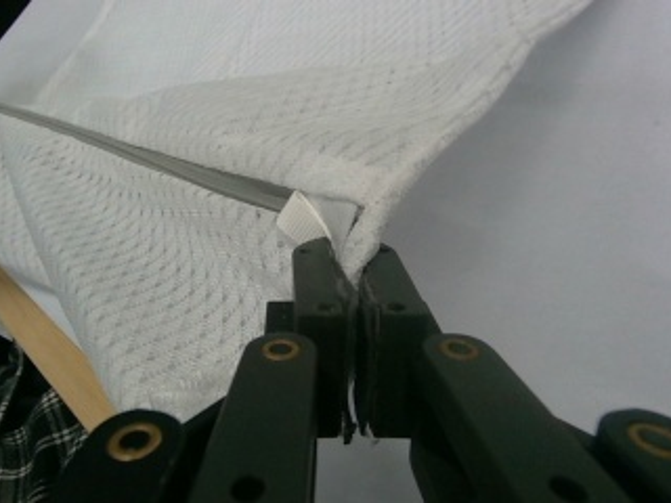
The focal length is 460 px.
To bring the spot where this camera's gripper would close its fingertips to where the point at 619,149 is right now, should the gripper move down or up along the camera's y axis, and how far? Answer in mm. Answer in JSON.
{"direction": "up", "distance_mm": 43}

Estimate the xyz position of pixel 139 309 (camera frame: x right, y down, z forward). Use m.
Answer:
(-0.080, 0.023, 0.178)

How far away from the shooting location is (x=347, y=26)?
0.803ft

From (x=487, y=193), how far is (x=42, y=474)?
1.036ft

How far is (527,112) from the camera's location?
7.14 inches

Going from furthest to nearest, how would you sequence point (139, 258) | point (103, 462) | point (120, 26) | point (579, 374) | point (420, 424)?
point (120, 26), point (139, 258), point (579, 374), point (420, 424), point (103, 462)

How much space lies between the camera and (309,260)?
99 mm

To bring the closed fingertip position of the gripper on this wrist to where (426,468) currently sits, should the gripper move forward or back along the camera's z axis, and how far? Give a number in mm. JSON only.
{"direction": "back", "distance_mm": 39}

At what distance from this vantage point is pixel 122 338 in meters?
0.173

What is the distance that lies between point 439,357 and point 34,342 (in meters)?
0.279

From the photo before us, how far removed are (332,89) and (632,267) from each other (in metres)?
0.135

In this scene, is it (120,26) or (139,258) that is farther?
(120,26)

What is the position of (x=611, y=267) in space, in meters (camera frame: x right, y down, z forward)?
(0.087, 0.005, 0.150)

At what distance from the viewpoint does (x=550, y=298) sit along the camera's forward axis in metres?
0.153

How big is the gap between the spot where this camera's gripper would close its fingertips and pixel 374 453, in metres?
0.077

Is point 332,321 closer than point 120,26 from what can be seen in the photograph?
Yes

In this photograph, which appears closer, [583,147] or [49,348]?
[583,147]

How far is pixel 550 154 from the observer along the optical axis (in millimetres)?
171

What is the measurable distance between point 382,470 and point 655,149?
5.53 inches

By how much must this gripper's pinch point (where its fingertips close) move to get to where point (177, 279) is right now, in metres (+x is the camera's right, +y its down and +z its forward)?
(-0.065, 0.003, 0.069)

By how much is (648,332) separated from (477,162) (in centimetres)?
8.0

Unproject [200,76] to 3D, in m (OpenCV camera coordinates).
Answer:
(-0.086, -0.111, 0.281)

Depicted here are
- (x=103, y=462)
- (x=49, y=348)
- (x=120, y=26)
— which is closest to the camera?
(x=103, y=462)

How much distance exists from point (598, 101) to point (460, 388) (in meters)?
0.153

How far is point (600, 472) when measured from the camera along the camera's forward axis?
50 millimetres

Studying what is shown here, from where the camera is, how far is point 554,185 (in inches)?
6.55

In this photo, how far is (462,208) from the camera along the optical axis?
0.577ft
